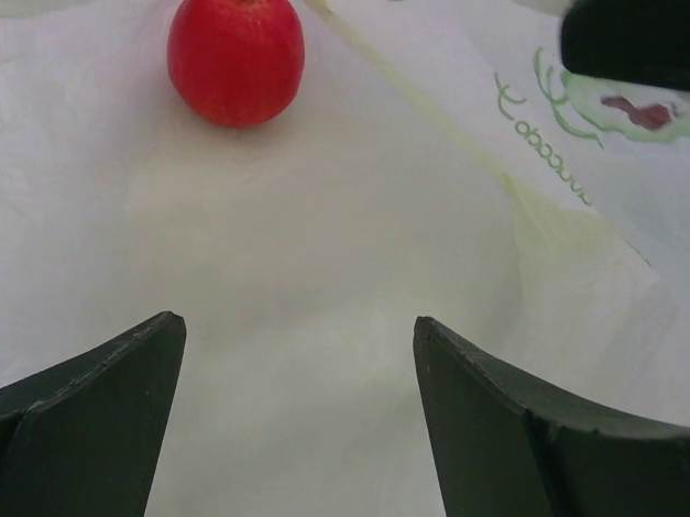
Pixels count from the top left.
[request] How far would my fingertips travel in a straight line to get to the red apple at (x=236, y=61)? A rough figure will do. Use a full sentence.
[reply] Measured at the fingertips, my distance to the red apple at (x=236, y=61) is 16 cm.
